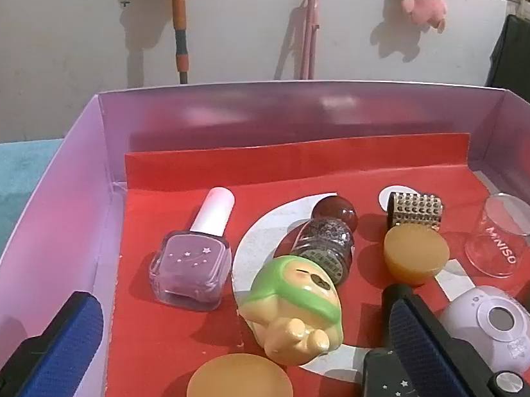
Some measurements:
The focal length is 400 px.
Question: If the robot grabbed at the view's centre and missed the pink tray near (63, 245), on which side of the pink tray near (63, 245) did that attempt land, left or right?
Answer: Right.

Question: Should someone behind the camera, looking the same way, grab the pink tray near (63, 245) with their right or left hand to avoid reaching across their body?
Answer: Left.

